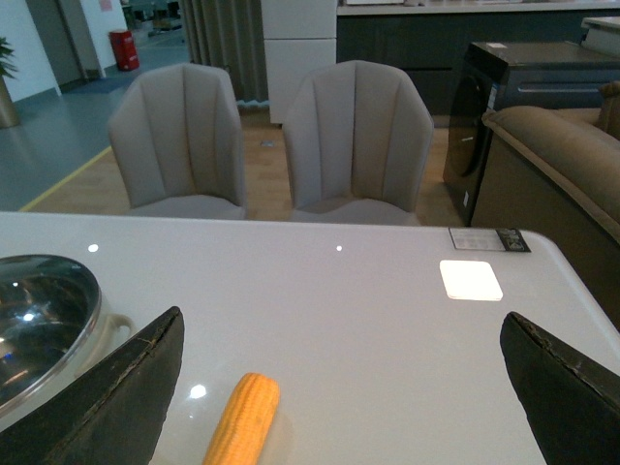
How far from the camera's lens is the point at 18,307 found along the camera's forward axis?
453 mm

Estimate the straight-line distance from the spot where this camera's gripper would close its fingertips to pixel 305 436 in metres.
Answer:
0.370

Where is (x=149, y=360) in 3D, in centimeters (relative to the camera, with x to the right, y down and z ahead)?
(-3.4, 2.6, 8.1)

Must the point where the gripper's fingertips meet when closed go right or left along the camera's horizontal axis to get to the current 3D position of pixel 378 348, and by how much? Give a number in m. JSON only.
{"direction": "right", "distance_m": 0.085}

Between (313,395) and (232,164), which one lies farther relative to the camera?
(232,164)

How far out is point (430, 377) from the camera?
19.07 inches

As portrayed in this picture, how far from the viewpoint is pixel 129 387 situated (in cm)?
7.4

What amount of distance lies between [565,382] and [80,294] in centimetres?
46.8

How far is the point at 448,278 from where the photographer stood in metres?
0.652

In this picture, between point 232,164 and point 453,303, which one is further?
point 232,164

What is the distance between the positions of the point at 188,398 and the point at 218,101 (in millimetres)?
979

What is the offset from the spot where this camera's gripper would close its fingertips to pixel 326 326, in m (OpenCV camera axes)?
(0.016, 0.108, 0.461)

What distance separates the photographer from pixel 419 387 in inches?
18.58

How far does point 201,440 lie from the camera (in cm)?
41.1

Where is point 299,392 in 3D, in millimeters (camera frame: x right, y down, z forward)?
(-13, 188, 464)

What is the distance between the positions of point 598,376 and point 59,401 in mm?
100

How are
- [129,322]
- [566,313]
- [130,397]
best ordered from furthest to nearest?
[566,313] → [129,322] → [130,397]

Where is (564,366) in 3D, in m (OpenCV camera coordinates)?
(0.052, 0.026, 0.078)

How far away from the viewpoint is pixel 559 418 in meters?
0.080

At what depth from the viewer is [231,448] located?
0.348 meters

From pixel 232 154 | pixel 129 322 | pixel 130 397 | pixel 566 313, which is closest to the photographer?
pixel 130 397

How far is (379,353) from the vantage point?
51.8cm

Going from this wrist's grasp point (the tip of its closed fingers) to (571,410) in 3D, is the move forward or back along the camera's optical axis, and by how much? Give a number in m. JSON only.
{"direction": "back", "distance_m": 0.024}

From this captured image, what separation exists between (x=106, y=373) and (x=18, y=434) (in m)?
0.016

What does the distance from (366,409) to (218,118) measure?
3.400ft

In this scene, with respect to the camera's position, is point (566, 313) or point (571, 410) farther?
point (566, 313)

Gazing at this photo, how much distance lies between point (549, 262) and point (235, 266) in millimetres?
562
